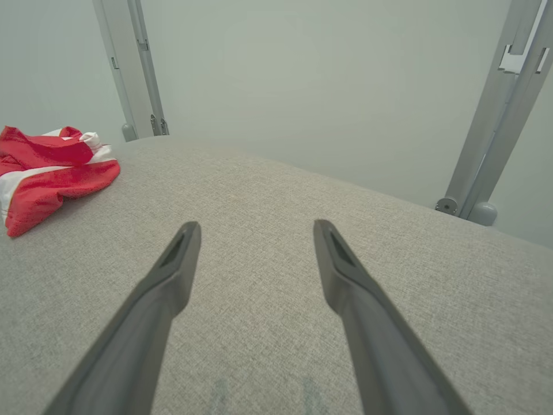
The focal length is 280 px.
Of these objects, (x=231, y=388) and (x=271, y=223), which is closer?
(x=231, y=388)

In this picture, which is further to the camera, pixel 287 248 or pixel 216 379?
pixel 287 248

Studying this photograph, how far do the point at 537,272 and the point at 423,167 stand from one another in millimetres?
346

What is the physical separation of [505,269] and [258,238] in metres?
0.193

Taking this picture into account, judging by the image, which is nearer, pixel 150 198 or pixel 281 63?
pixel 150 198

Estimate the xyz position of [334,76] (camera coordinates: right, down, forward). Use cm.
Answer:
(11.0, -24.9, 55.3)

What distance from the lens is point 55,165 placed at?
0.991 ft

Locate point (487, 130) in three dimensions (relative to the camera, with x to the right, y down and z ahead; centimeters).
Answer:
(32.5, -12.0, 46.7)

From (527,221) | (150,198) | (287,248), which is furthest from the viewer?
(527,221)

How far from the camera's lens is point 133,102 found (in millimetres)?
910

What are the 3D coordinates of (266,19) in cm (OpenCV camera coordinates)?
(-2.1, -38.6, 57.4)

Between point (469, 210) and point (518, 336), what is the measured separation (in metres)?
0.434

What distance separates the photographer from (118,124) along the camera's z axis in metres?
0.893

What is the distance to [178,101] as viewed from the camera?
2.849 ft

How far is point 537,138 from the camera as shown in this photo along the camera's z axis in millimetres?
440

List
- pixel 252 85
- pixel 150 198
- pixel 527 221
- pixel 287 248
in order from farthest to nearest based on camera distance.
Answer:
pixel 252 85 → pixel 527 221 → pixel 150 198 → pixel 287 248

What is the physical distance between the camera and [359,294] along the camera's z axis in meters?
0.080

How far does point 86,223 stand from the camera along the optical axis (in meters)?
0.278

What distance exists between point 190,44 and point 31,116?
1.575ft

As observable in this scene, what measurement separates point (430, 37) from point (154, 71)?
30.61 inches

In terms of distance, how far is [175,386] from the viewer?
15.0 cm

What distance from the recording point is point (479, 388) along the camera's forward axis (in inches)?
6.07

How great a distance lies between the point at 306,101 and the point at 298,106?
0.99 inches
